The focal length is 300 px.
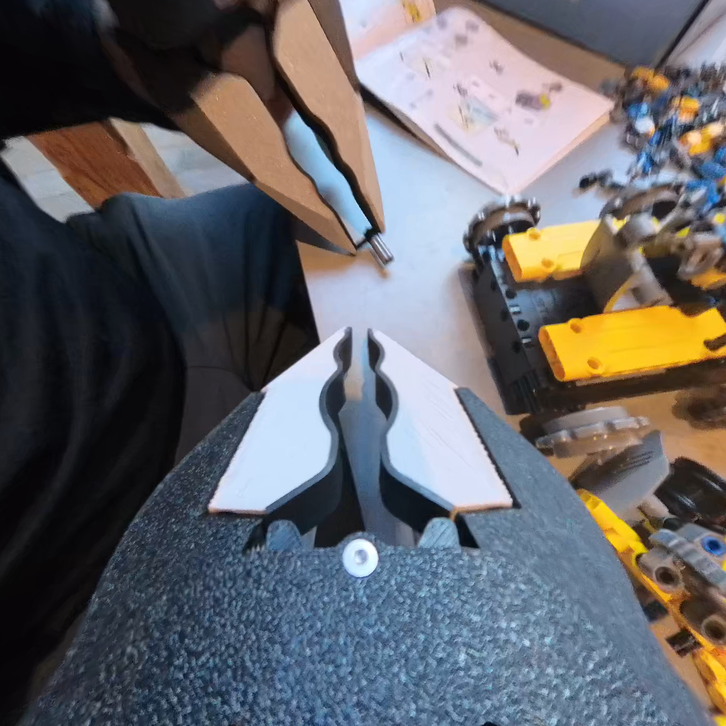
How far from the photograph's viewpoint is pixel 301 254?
0.621 feet

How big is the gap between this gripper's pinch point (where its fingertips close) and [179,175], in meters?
1.442

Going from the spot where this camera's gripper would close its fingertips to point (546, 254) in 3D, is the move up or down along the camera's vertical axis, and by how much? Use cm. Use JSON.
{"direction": "up", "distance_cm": 3.5}

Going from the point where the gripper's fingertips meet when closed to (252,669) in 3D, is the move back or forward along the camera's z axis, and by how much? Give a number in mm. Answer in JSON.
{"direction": "back", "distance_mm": 113}

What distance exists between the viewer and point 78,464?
15.2 cm

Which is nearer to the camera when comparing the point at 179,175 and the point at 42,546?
the point at 42,546

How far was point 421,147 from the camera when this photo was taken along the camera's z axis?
8.81 inches

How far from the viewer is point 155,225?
1.052 feet

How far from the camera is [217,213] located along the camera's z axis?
13.09 inches

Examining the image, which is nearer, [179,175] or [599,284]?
[599,284]

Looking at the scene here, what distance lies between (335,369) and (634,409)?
154mm

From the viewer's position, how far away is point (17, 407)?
0.435 feet

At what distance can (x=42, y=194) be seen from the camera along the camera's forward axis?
114.8 cm

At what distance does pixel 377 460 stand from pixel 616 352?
109 mm

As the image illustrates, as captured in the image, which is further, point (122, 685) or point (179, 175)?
point (179, 175)

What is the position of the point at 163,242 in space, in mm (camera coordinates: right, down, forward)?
(-204, -123, 312)

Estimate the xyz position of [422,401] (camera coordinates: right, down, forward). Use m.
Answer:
(0.018, 0.012, 0.092)

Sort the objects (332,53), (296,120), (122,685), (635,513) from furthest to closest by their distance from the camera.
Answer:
1. (296,120)
2. (332,53)
3. (635,513)
4. (122,685)

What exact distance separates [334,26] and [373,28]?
0.584ft

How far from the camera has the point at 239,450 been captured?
7.6cm

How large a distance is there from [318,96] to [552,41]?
10.97 inches

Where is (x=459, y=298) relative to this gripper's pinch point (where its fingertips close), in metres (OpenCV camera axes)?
(0.056, -0.024, 0.024)

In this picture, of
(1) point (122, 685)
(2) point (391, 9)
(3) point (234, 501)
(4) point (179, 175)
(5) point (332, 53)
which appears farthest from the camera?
(4) point (179, 175)

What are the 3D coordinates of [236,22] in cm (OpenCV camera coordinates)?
(-5.6, -15.2, 13.6)

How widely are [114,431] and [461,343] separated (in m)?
0.202

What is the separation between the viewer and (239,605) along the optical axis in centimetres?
4.6

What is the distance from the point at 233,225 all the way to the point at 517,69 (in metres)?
0.291
